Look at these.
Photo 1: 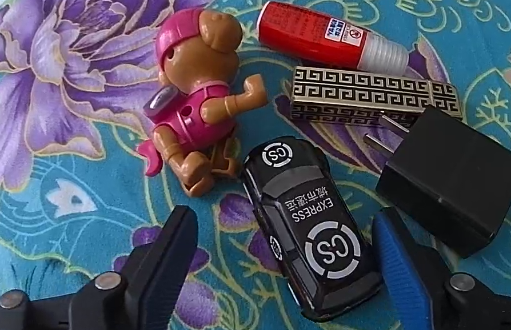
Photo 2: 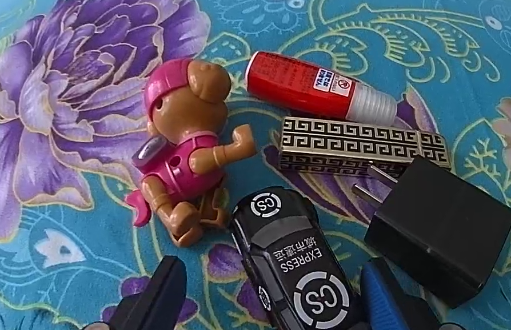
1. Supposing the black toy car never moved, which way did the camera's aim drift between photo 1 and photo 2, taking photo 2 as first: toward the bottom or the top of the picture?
the bottom
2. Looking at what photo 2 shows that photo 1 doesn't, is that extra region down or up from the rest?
up
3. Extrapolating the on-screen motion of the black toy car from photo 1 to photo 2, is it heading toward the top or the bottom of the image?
the bottom
